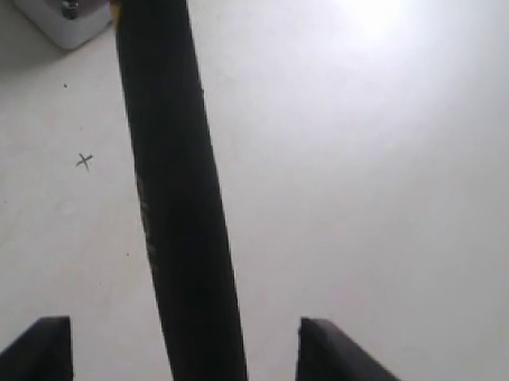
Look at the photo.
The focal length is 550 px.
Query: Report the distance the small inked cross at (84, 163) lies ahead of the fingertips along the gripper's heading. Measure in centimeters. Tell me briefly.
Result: 16.1 centimeters in the pointing direction.
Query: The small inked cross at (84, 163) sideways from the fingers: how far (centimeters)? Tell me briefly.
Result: I'd say 5.1 centimeters left.
